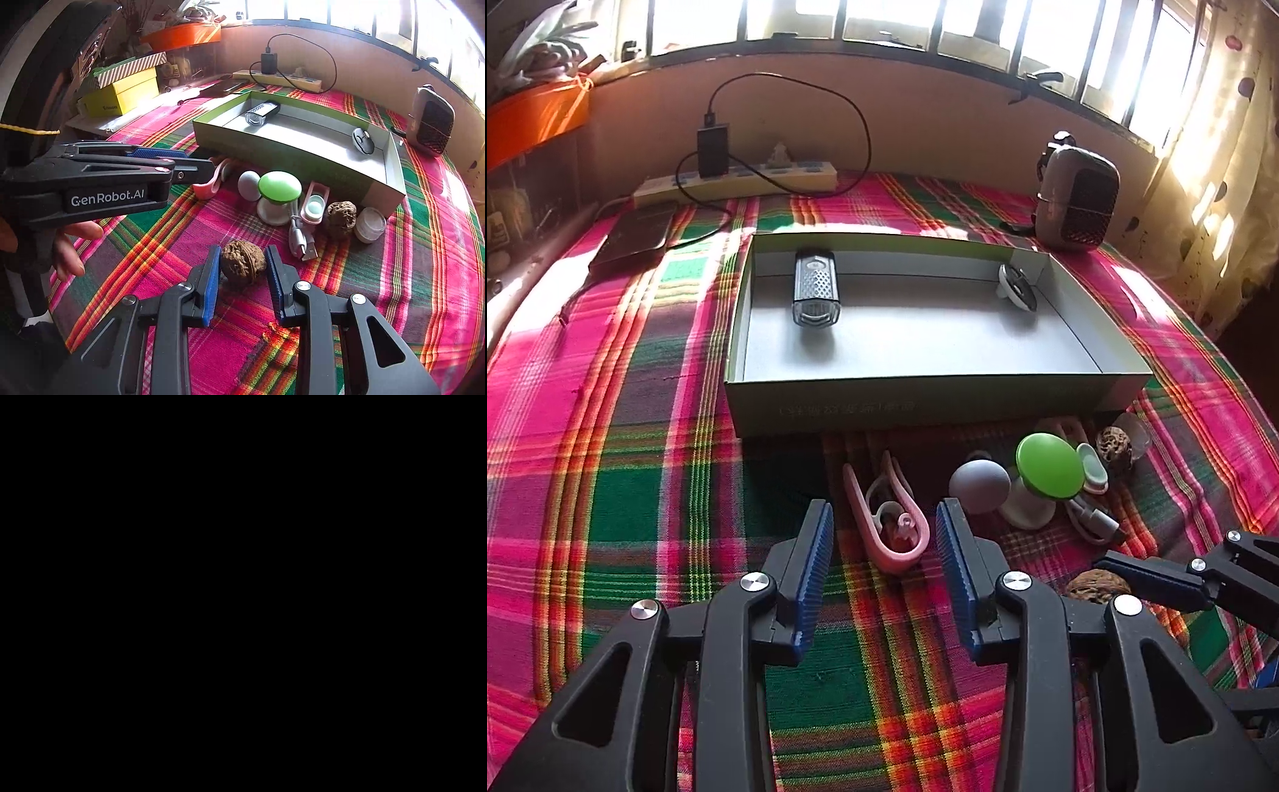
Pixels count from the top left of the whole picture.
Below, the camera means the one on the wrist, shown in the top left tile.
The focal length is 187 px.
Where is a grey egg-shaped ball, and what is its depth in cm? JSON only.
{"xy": [248, 185], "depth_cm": 15.5}
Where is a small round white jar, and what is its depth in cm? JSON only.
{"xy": [370, 224], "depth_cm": 12.5}
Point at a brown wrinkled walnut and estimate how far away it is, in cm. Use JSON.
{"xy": [243, 263], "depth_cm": 10.2}
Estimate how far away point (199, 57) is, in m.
0.47
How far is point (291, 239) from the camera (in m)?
0.13
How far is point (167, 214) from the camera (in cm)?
16.2
